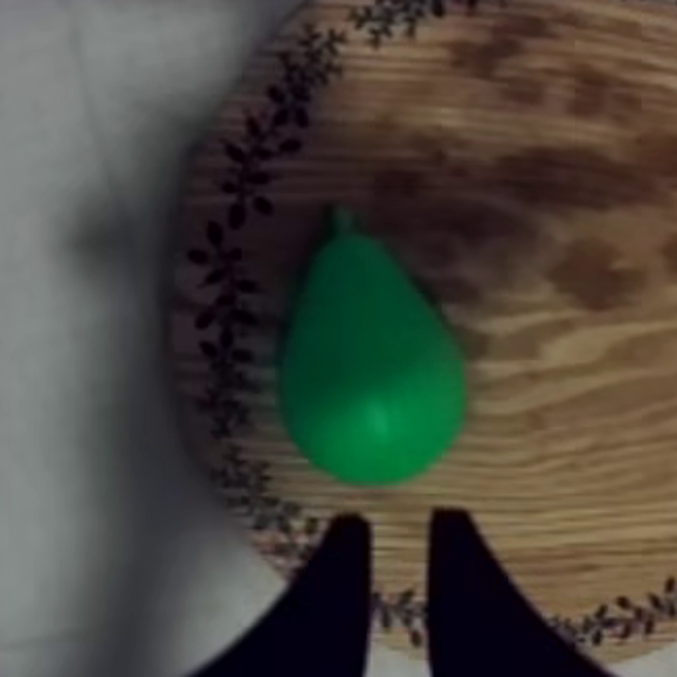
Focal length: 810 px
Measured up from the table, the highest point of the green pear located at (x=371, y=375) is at 56 mm.
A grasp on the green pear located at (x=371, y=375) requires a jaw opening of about 57 mm.
